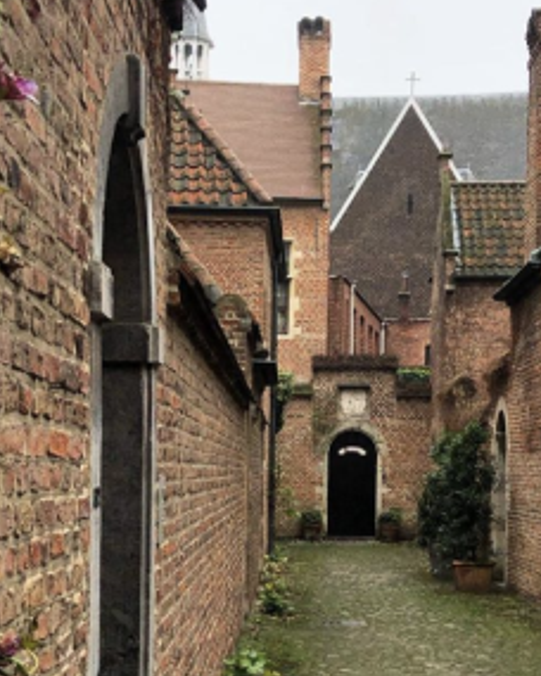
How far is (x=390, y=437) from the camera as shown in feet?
97.5

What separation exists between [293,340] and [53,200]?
2925cm

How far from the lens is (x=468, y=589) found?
59.2 ft

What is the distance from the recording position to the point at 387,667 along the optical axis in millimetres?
10671

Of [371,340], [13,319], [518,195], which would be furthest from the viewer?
[371,340]

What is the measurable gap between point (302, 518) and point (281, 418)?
11.8 feet

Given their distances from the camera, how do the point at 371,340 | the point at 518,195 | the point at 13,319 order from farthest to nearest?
the point at 371,340 > the point at 518,195 > the point at 13,319

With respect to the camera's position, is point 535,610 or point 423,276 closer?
point 535,610

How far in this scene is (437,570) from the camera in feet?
65.8

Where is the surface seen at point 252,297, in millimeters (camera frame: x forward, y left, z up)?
(16725, 267, 586)

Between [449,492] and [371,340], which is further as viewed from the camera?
[371,340]

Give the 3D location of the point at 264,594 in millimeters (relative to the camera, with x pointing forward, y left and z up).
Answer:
(15406, 85, -3682)

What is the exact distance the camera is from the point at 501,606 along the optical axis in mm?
15965

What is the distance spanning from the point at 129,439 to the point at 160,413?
470 mm

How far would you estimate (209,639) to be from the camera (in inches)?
279

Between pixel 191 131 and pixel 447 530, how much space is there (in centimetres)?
903

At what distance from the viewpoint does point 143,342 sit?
4058 mm

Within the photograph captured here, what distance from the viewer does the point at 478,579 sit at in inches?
712

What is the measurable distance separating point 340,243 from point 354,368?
47.8 feet

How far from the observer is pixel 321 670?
10469 mm

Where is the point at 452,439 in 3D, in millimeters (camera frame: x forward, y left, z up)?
(19890, -3324, -1876)

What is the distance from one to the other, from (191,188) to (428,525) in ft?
29.2

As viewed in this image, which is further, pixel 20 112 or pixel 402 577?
pixel 402 577
